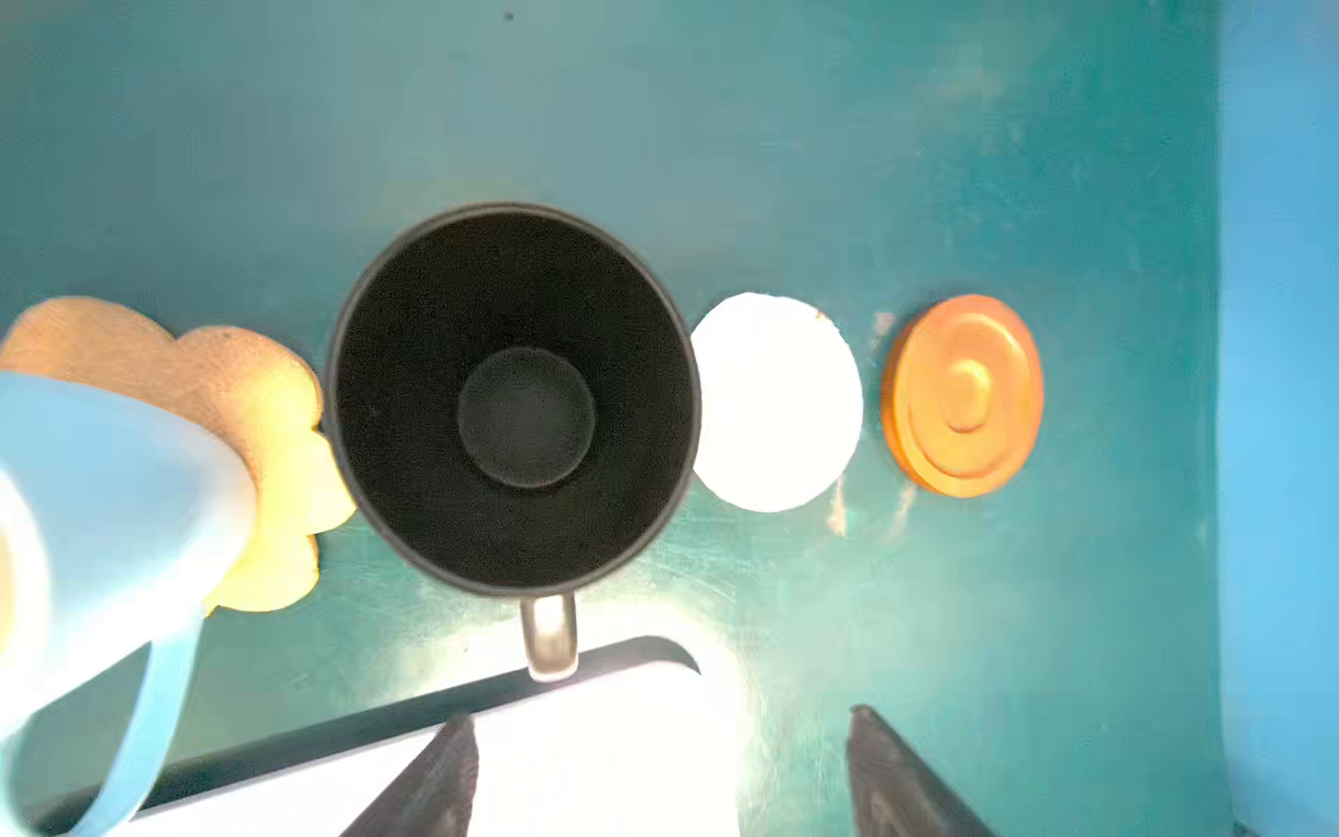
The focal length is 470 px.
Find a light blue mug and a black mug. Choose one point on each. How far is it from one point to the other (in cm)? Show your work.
Light blue mug: at (127, 495), depth ~ 12.0 cm
Black mug: at (513, 390), depth ~ 20.7 cm
Gap across the image ~ 8.1 cm
Depth gap = 20.7 - 12.0 = 8.7 cm
Straight-line distance = sqrt(gap across the image**2 + depth gap**2) = sqrt(8.1**2 + 8.7**2) = 11.9 cm
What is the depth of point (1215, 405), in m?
0.340
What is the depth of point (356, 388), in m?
0.113
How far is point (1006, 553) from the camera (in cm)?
29.9
